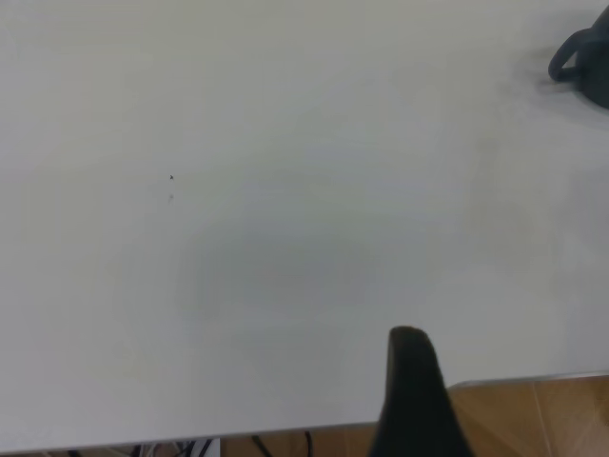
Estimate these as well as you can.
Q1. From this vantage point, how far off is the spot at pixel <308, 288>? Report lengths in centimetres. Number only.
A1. 50.0

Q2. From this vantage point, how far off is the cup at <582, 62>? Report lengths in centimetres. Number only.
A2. 55.8

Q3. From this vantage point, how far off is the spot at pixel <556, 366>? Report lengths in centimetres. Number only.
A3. 47.0

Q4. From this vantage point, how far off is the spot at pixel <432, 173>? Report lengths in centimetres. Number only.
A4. 54.8

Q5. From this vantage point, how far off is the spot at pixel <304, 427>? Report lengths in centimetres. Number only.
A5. 45.2

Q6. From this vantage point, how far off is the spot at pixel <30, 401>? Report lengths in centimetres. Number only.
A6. 46.2

